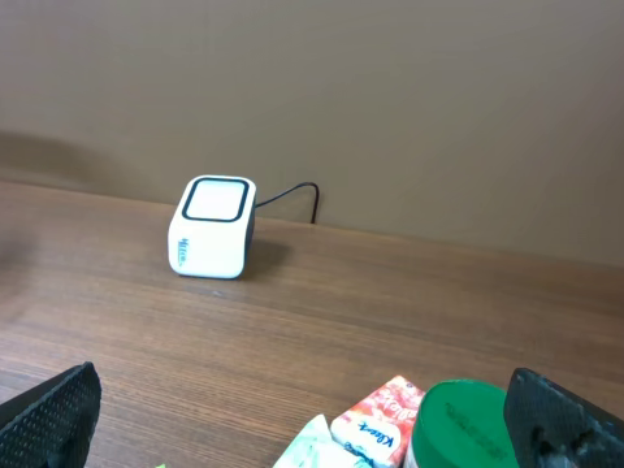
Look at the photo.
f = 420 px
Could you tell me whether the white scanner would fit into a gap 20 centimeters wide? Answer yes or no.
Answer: Yes.
